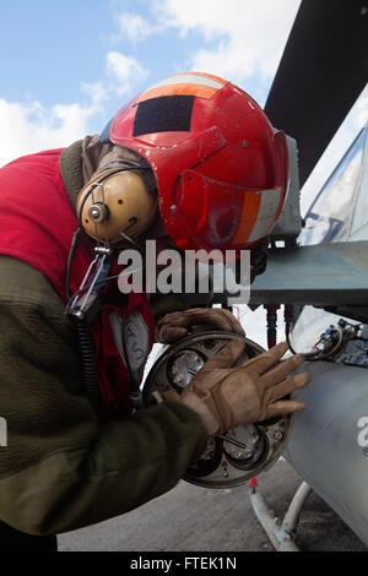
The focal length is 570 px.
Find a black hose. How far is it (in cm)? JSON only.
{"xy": [88, 362], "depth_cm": 67.7}
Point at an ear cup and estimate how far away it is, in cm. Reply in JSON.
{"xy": [115, 206], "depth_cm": 70.9}
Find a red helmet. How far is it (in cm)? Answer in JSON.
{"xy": [206, 161], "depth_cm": 77.1}
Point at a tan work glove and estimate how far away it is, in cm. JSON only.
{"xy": [243, 387], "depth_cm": 77.1}
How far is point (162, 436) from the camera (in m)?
0.69
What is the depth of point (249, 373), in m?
0.79
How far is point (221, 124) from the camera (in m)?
0.78
